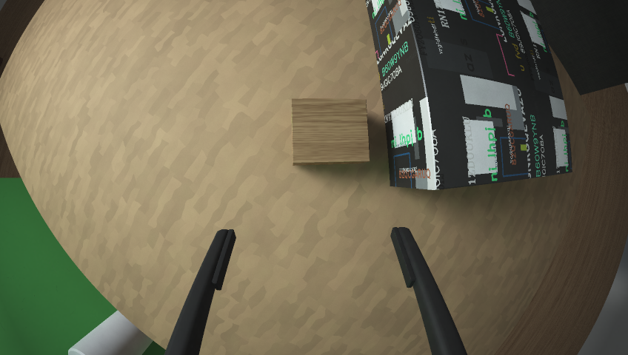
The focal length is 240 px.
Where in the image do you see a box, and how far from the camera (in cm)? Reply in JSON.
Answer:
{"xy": [468, 93], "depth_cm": 14.3}

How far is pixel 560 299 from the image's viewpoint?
1104 millimetres

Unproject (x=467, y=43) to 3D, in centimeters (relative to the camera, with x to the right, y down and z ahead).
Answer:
(11.9, -10.4, 14.4)

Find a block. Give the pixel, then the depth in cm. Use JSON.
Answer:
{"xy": [329, 131], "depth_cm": 17.7}

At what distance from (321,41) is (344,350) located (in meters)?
0.314

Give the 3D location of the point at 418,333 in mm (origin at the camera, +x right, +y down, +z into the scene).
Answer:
(117, 175, 220)

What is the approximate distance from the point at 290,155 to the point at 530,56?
259 mm

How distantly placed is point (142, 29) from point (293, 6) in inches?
6.80

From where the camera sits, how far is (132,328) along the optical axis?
0.280m

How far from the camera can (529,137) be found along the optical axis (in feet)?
0.489

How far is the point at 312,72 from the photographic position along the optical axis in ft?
0.686

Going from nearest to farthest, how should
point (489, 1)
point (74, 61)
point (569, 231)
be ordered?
point (489, 1) < point (74, 61) < point (569, 231)

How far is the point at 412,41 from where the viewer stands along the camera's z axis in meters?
0.142

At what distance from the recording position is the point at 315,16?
20.9cm

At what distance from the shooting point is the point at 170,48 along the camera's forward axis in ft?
0.643

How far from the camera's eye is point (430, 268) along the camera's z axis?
8.65 inches

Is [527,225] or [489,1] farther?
[527,225]

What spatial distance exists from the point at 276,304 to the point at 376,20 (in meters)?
0.286
